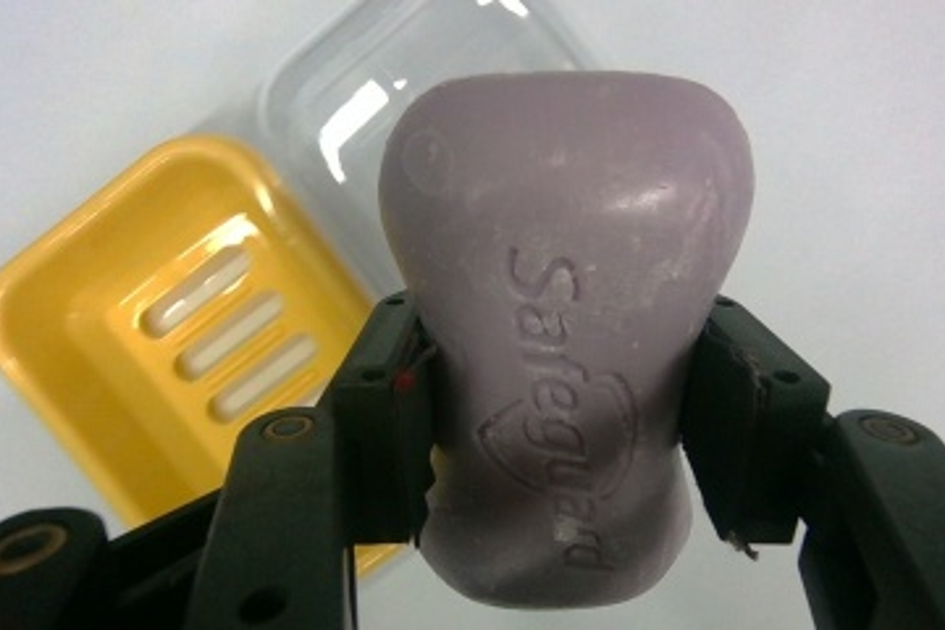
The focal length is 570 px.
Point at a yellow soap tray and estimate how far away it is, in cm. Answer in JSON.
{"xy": [174, 313], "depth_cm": 18.1}
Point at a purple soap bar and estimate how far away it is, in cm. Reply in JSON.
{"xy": [568, 177], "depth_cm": 6.4}
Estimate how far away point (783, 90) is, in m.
0.185
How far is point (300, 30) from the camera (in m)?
0.181
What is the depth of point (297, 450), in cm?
6.6
